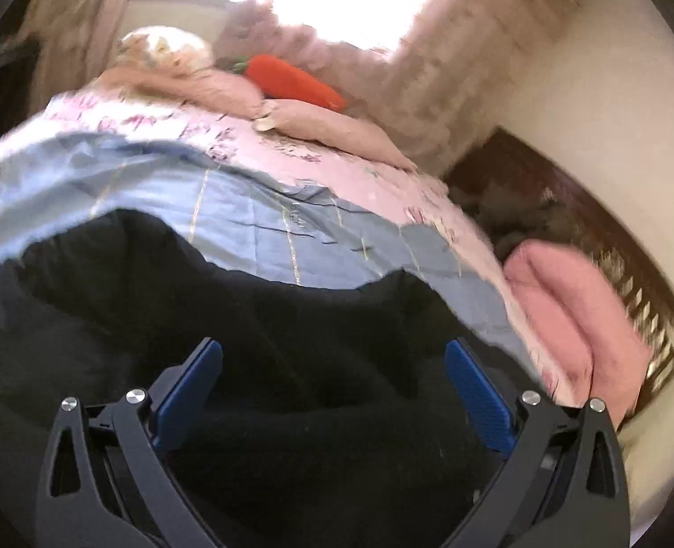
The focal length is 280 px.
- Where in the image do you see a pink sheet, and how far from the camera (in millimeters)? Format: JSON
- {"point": [198, 129], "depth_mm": 572}
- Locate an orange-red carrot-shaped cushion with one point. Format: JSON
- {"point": [292, 82]}
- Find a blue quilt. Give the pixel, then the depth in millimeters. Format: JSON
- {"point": [252, 219], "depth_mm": 421}
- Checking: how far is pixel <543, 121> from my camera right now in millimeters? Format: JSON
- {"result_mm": 1082}
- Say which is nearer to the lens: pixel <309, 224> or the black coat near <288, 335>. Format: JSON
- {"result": "black coat near <288, 335>"}
